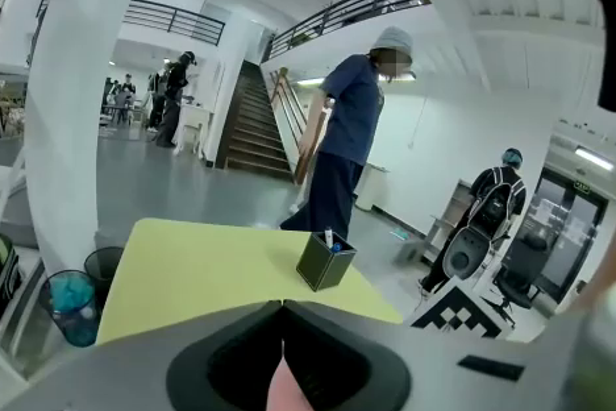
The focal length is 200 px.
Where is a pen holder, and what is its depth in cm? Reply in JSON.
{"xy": [321, 268], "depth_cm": 43.4}
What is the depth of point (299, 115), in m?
3.586
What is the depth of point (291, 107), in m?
3.755
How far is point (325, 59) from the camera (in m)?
3.282
